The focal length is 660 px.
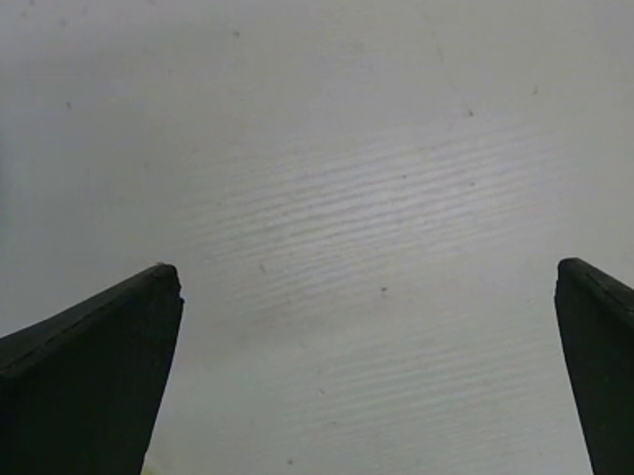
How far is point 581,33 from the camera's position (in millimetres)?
331

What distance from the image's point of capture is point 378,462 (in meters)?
0.290

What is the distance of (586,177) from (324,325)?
150mm

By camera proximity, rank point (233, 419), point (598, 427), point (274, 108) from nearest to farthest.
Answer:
point (598, 427)
point (233, 419)
point (274, 108)

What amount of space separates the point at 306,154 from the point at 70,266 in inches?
4.63

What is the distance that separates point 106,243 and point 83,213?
18 millimetres

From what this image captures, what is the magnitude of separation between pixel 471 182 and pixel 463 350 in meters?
0.081

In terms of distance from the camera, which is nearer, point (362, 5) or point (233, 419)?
point (233, 419)

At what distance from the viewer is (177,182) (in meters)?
0.313

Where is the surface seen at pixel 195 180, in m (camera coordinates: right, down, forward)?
(-0.056, -0.027, 0.314)

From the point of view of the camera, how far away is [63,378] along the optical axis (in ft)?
0.338

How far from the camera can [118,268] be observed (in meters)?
0.304

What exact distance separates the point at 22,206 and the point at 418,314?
187mm

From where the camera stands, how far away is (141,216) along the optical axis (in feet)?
1.018

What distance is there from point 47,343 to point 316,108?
0.236 m

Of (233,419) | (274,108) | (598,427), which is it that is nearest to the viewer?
(598,427)

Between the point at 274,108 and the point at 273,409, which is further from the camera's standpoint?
the point at 274,108

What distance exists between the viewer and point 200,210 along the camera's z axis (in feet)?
1.020

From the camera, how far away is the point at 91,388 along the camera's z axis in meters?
0.112

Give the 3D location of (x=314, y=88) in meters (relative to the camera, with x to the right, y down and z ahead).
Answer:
(-0.001, -0.075, 0.323)

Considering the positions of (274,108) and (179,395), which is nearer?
(179,395)

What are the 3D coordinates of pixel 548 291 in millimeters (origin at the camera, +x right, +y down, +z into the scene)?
(111, 26, 304)

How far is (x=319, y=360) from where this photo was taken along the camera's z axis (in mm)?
298
